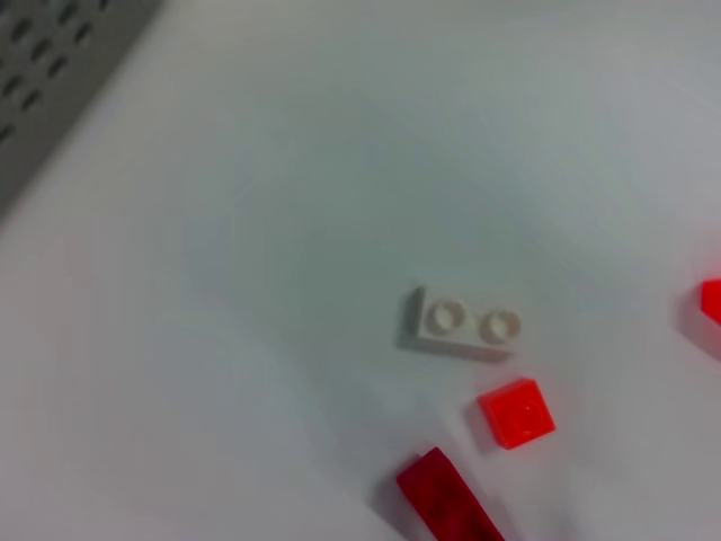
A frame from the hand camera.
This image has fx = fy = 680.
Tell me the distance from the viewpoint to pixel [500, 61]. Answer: 210 mm
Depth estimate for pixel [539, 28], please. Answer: 212 mm
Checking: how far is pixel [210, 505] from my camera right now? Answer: 194 mm
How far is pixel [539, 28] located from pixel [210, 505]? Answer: 171 mm
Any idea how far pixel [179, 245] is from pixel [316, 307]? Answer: 43 mm
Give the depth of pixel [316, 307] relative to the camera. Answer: 200 mm
